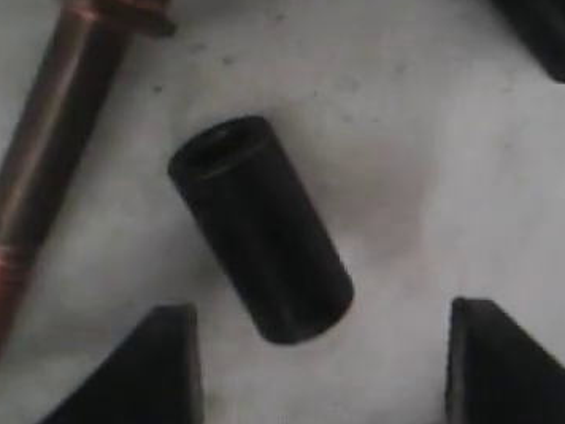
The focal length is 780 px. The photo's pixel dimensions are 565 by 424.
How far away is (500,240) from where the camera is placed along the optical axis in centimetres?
15.1

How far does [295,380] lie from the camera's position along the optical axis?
146mm

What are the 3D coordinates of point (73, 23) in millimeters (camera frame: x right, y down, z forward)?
(-27, -24, 99)

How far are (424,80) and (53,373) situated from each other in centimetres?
7.7

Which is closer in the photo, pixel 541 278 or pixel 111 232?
pixel 111 232

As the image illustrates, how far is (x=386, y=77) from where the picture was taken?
0.130 metres

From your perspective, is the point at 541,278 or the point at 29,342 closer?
the point at 29,342

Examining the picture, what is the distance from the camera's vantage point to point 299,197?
4.67 inches

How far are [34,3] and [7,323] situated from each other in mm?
45

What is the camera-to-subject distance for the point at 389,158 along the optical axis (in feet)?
0.445

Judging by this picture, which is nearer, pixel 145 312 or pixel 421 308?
pixel 145 312

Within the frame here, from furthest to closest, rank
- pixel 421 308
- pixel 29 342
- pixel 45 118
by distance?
pixel 421 308, pixel 29 342, pixel 45 118

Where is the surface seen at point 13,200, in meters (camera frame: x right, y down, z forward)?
(-0.036, -0.002, 0.106)

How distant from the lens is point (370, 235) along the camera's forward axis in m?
0.140

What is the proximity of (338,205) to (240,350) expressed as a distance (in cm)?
3.0

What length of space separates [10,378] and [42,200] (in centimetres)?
3.4

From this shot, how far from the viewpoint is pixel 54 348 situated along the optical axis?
0.127 meters

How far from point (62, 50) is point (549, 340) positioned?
116mm

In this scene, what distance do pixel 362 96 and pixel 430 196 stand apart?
24 millimetres

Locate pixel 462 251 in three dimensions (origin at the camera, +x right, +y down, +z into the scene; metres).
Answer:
(0.034, 0.007, 0.149)

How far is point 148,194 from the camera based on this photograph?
123 millimetres

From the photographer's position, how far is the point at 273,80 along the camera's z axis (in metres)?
0.123

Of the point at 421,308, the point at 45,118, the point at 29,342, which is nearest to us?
the point at 45,118
